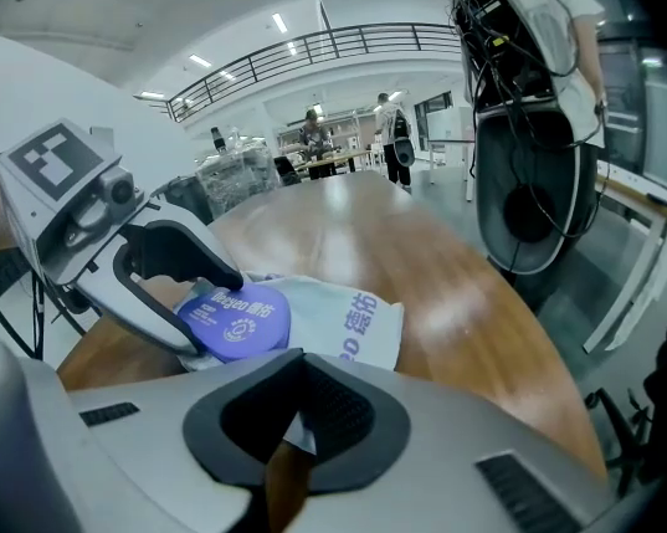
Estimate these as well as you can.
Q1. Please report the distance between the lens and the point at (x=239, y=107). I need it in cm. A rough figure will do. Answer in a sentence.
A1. The depth of the point at (x=239, y=107) is 306 cm.

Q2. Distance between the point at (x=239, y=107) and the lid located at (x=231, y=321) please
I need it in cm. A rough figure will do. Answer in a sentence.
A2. The estimated distance from the lid located at (x=231, y=321) to the point at (x=239, y=107) is 503 cm.

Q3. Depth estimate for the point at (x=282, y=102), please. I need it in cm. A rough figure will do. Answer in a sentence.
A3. Seen from the camera, the point at (x=282, y=102) lies at a depth of 347 cm.

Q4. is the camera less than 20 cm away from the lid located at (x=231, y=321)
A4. Yep

